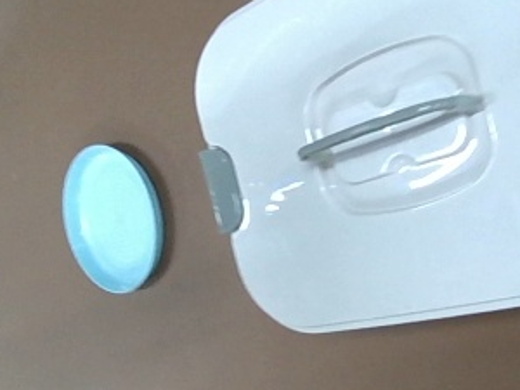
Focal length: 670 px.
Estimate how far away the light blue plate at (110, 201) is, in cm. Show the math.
Real size ~ 18.7 cm
Opposite edges: (113, 148), (113, 292)
Size in the image = 292 - 148 = 144 px
Distance = focal length * real size / size in the image = 670 * 18.7 / 144 = 87.0 cm
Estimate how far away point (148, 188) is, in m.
0.80
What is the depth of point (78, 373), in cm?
97.5
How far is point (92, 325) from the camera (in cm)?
93.3
